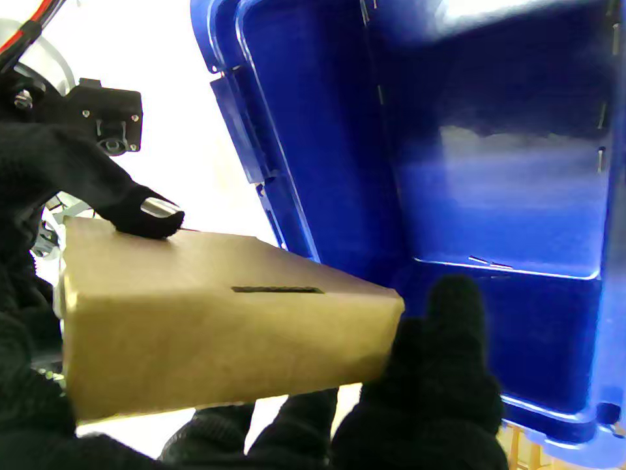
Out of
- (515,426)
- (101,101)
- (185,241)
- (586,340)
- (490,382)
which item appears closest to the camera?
(490,382)

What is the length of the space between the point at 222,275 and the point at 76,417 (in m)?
0.05

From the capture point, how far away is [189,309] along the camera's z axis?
2.98 inches

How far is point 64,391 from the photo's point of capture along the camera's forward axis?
66 millimetres

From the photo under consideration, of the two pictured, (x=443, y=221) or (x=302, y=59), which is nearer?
(x=302, y=59)

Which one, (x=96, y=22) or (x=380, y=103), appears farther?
(x=96, y=22)

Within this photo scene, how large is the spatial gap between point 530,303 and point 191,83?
0.43 metres

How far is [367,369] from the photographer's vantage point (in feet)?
0.37

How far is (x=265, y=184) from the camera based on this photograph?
0.24 m

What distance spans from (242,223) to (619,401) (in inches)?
17.64

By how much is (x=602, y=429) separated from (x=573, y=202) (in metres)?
0.16

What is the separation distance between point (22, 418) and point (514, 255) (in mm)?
353

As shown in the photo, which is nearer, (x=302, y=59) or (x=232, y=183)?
(x=302, y=59)

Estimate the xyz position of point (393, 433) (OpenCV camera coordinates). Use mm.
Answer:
(22, 55, 99)

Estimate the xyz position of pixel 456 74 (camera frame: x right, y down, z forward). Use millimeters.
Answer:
(102, -117, 279)

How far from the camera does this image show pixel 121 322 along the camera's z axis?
0.223 ft

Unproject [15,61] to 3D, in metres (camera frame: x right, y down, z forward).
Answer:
(-0.156, -0.091, 0.170)

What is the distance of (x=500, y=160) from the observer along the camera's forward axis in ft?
0.97

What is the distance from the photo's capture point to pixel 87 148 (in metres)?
0.14

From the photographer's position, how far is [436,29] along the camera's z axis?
0.888 feet

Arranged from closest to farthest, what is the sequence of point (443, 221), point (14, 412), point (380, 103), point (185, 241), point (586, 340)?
1. point (14, 412)
2. point (185, 241)
3. point (586, 340)
4. point (380, 103)
5. point (443, 221)

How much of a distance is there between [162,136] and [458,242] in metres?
0.44

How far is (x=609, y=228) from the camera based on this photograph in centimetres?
15.8
